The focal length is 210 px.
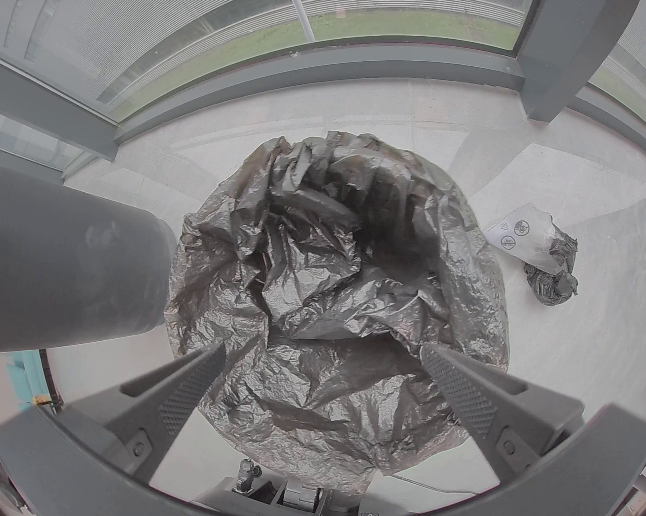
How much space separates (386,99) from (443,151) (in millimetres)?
154

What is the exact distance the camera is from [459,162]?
321 millimetres

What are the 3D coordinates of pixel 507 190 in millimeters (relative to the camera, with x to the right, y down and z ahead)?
(340, -117, 296)

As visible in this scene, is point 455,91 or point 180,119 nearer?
point 455,91

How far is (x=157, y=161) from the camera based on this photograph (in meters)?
0.504

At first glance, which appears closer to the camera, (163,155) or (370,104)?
(370,104)

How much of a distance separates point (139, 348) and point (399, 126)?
0.906 m

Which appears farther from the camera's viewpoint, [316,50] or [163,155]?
[163,155]

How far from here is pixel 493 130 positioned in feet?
0.986

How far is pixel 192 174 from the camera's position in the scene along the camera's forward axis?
44.4 cm

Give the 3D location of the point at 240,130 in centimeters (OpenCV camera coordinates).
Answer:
(-19.1, -29.1, 41.0)

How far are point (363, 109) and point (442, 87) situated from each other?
18.8 centimetres

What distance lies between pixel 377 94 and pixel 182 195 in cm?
50.9

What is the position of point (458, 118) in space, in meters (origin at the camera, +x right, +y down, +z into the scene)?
(0.271, -0.271, 0.318)

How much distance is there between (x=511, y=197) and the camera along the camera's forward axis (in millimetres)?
294

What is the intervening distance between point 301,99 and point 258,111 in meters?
0.105

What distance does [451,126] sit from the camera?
323 millimetres

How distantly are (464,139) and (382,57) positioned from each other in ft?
0.743

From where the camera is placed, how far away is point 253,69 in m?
0.374

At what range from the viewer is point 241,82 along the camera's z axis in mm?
380

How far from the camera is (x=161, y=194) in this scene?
0.480 metres
